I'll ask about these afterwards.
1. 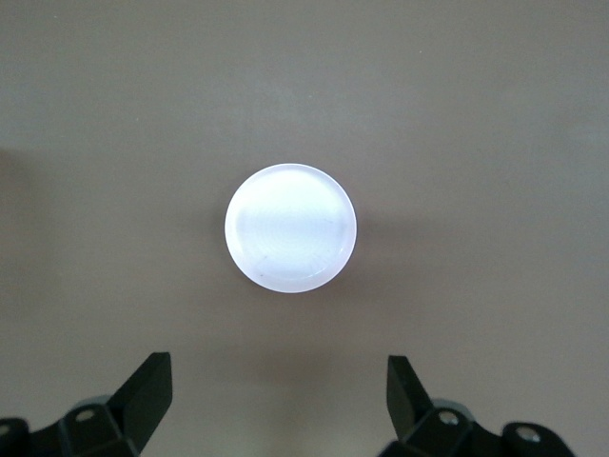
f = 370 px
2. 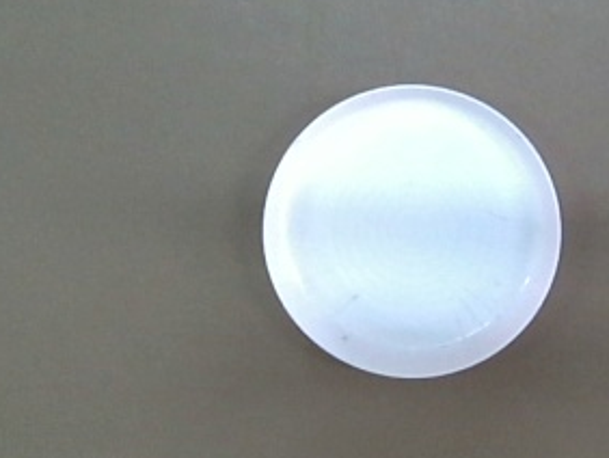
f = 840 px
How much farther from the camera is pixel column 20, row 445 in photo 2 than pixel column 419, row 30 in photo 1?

10.7cm

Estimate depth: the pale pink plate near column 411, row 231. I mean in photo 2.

53.1cm

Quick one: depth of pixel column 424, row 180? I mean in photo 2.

52.5cm

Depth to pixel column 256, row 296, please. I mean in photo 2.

55.7cm

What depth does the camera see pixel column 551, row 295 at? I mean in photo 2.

52.6cm

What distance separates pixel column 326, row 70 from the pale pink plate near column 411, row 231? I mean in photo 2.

11.4cm

